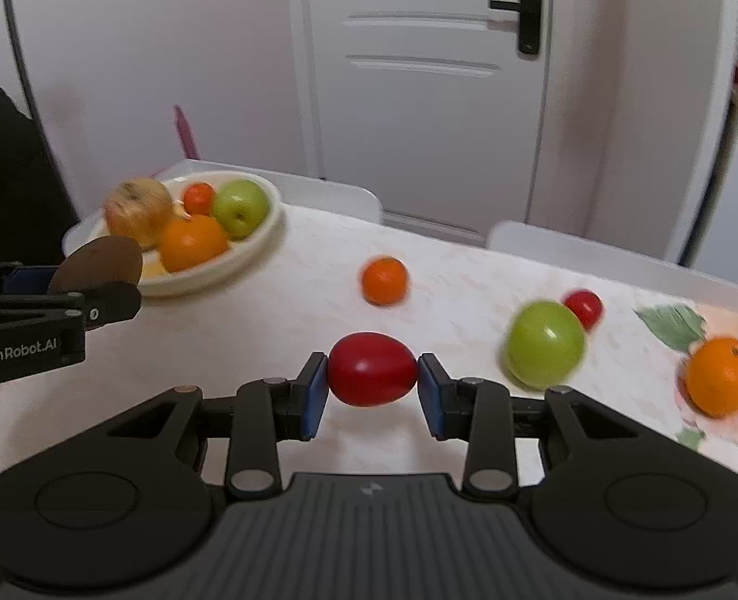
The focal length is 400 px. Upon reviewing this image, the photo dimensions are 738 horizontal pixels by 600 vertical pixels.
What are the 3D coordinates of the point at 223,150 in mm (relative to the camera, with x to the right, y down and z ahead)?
(-428, -431, 1075)

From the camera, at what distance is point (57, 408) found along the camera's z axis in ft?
0.750

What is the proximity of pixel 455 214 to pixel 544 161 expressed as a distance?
14.42 inches

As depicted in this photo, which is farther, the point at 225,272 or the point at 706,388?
the point at 225,272

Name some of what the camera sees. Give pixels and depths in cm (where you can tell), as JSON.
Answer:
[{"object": "orange", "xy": [720, 375]}, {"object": "kiwi", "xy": [98, 264], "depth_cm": 17.0}, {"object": "red oval tomato", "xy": [371, 369], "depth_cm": 13.1}, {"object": "small tangerine", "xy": [385, 280], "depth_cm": 29.3}, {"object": "table", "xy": [452, 307], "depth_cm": 30.0}, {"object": "small red tomato", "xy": [584, 307]}]

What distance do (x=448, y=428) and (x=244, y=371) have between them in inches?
7.61

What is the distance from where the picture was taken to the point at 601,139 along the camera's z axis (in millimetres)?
936

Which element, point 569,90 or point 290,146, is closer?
point 569,90

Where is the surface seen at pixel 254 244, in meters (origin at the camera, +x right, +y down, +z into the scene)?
(-0.094, -0.044, 0.322)

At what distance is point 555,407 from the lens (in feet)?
0.272

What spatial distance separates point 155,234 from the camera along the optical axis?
34.4cm

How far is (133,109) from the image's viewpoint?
758mm

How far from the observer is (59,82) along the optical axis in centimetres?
55.6

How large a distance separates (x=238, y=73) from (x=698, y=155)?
1.149 metres

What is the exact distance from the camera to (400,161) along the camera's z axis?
4.243ft

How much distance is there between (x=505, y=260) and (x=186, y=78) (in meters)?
0.952

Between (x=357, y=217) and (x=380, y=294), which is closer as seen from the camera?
(x=380, y=294)

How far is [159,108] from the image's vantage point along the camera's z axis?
825 mm
